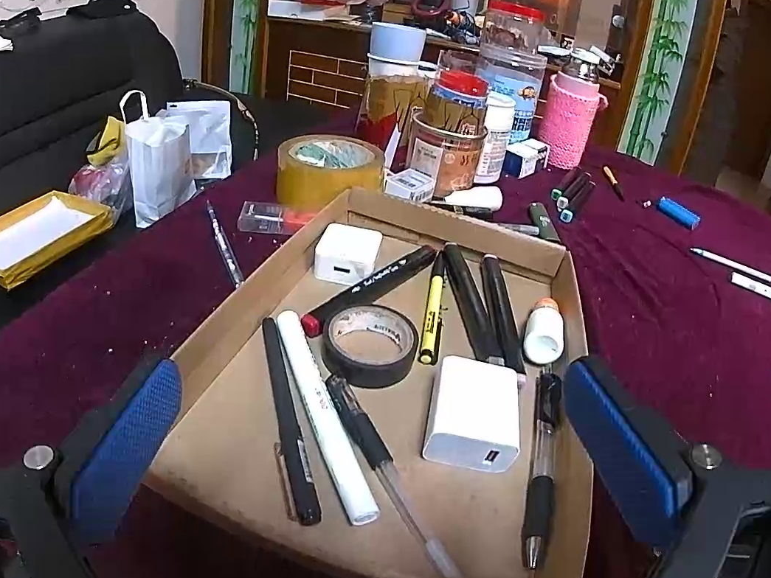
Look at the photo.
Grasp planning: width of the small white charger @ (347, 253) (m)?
approximately 0.046 m
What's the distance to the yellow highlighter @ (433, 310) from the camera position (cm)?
approximately 31.1 cm
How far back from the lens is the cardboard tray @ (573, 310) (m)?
approximately 0.301 m
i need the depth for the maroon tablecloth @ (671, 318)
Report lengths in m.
approximately 0.356 m
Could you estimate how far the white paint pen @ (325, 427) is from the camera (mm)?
approximately 208 mm
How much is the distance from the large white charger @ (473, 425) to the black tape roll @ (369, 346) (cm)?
approximately 9.5 cm
